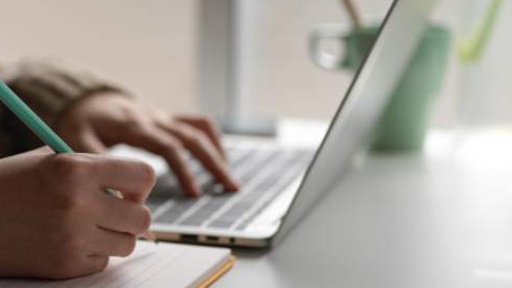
Say whether the mint green mug seen at (409, 88) sits closer to the lens than the teal pencil seen at (15, 104) does.
no
Which has the lower depth value, the laptop keyboard seen at (230, 204) or the point at (120, 213)?
the point at (120, 213)
From the camera, how far is the point at (43, 181)?
roughly 26.0 inches
What depth would a depth sensor at the camera report for the point at (448, 50)?
roughly 41.6 inches
Distance between the mint green mug seen at (409, 88) and the laptop keyboard seen at (230, 204) please
roughly 11.6 inches
Where along the depth axis is the point at (45, 102), counting from the camera?
roughly 39.8 inches
How far is the point at (45, 102) from the teal pencil seen at (15, 104)?
roughly 14.0 inches
If you measured straight from the point at (448, 50) to the point at (43, 181) with a ruler, what would you get?
roughly 21.4 inches
